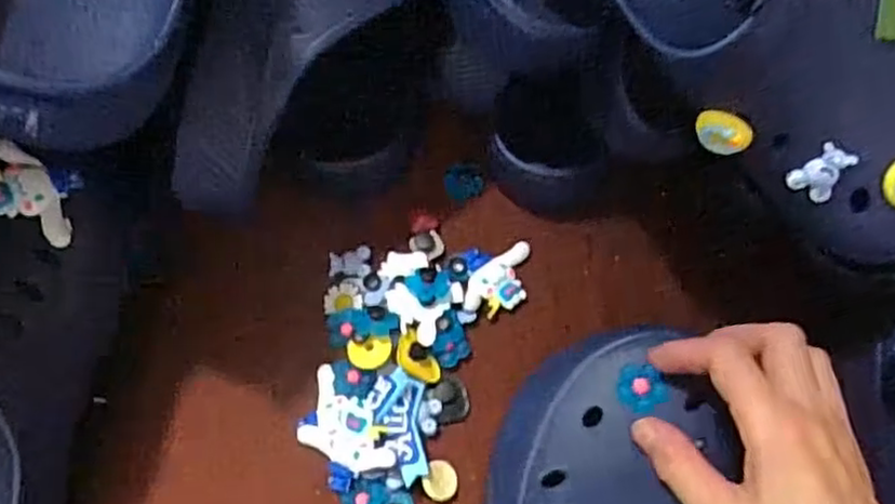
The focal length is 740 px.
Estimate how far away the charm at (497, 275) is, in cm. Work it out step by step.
Edge pixels: (528, 242), (464, 310)
Physical span ≈ 5.5 cm
Span in the image = √((528 - 464)² + (310 - 242)²) = 93 px
Distance from the camera = focal length × physical span / span in the image = 740 × 5.5 / 93 = 43.8 cm
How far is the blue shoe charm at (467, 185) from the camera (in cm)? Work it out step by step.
Edge pixels: (443, 182), (485, 182)
Physical span ≈ 2.7 cm
Span in the image = 485 - 443 = 42 px
Distance from the camera = focal length × physical span / span in the image = 740 × 2.7 / 42 = 47.6 cm
